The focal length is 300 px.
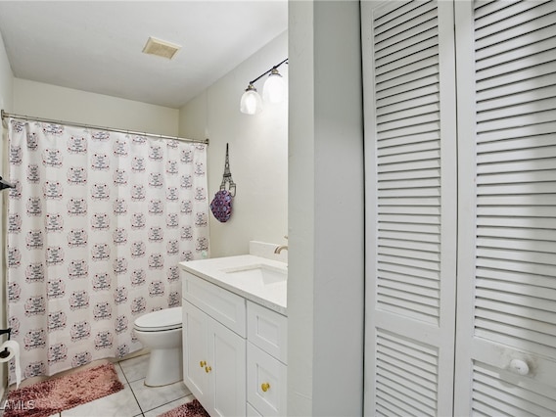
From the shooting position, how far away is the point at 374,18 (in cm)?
93

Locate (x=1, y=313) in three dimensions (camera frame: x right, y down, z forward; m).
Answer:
(-1.79, 0.68, 1.99)

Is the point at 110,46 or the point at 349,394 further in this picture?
the point at 110,46

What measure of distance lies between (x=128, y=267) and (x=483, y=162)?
8.22 feet

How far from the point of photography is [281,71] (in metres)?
2.03

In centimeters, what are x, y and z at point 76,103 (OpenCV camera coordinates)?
(-195, -102, 297)

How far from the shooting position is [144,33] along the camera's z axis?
2021 mm

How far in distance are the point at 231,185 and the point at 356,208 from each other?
178cm

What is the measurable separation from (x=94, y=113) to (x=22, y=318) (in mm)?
1955

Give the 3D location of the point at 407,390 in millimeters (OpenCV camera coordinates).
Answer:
(379, 530, 885)

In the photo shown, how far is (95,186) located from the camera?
7.78 feet

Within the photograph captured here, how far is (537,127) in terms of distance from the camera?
667 mm

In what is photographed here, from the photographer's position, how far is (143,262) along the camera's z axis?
2547mm

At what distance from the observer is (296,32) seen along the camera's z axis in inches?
34.7

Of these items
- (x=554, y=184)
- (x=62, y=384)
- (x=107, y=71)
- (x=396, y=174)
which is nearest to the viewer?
(x=554, y=184)

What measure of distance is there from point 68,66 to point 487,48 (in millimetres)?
2915

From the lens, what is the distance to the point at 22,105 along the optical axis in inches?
107

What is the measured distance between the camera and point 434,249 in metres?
0.82

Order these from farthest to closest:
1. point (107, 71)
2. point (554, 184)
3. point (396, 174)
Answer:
1. point (107, 71)
2. point (396, 174)
3. point (554, 184)

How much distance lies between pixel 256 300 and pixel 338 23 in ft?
3.45

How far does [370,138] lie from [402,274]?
16.6 inches

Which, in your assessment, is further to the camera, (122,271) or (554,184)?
(122,271)

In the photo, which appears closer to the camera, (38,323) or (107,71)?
(38,323)
